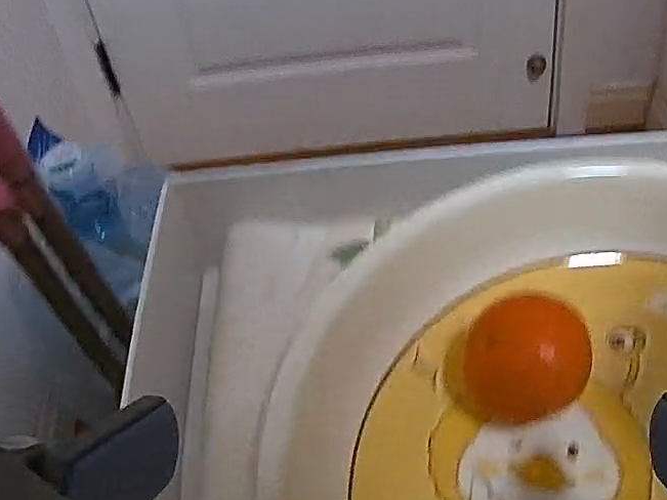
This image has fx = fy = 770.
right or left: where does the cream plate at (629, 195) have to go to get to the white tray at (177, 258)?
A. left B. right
A
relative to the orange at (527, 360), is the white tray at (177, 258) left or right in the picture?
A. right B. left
B
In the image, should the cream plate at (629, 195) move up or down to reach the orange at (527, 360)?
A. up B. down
B
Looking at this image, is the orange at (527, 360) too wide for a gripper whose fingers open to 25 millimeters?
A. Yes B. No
A
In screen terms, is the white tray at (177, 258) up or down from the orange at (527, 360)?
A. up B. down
A
